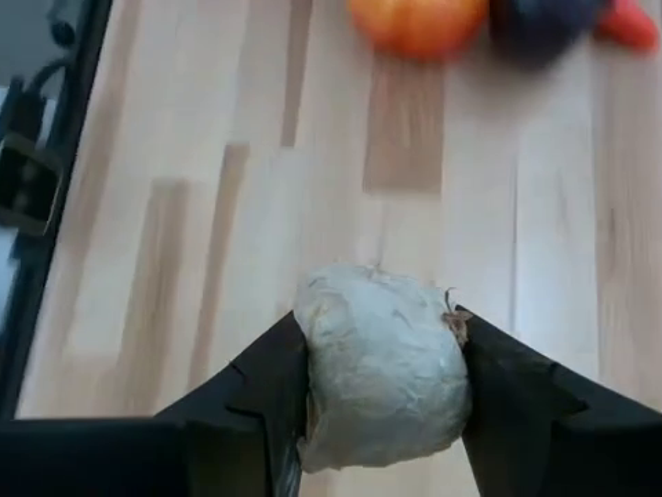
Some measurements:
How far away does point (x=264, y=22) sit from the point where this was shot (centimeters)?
29.9 centimeters
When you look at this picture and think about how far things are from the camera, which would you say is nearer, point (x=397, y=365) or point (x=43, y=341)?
point (x=397, y=365)
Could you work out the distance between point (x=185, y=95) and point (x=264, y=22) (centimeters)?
7.3 centimeters
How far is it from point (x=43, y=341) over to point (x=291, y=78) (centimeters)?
22.1 centimeters
